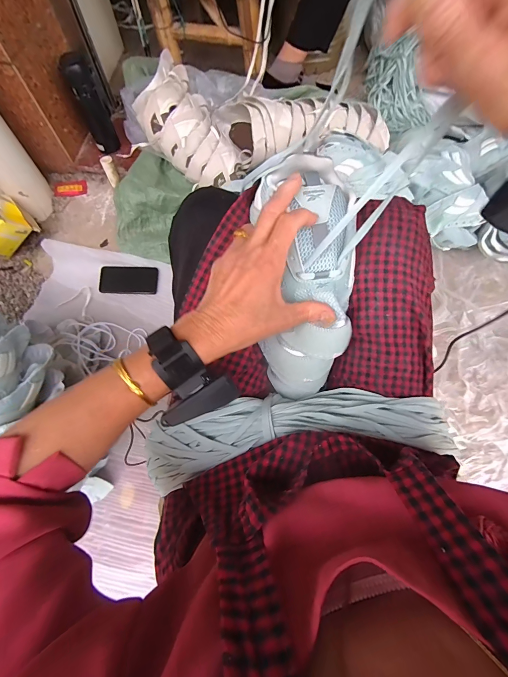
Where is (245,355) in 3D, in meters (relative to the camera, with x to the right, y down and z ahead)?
(-0.010, 0.020, 0.353)

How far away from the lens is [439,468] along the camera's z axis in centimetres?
29.4

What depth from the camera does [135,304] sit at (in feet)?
2.685

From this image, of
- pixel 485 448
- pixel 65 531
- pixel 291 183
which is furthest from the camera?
pixel 485 448

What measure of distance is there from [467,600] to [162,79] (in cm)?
105.4

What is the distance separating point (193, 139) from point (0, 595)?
0.839 meters

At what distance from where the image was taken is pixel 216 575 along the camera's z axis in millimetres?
187

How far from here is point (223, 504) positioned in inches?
10.36

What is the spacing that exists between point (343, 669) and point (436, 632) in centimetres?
5.2

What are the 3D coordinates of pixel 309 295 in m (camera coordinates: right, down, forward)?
(0.059, -0.045, 0.325)

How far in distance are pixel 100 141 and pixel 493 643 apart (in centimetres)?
110.9

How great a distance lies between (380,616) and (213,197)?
405 mm

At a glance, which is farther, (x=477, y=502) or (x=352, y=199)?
(x=352, y=199)

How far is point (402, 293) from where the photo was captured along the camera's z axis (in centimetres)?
33.8

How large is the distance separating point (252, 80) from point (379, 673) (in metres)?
1.155

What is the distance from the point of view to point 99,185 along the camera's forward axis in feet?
2.869

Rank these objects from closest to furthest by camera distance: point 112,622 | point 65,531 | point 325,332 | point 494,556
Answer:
point 112,622 → point 494,556 → point 65,531 → point 325,332

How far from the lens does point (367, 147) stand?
70.1 cm

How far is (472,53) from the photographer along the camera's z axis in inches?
6.42

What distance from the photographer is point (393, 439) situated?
1.042 feet

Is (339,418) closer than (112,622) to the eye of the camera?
No

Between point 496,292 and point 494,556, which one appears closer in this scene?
point 494,556

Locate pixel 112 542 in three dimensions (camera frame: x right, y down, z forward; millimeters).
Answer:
(-309, 447, 669)
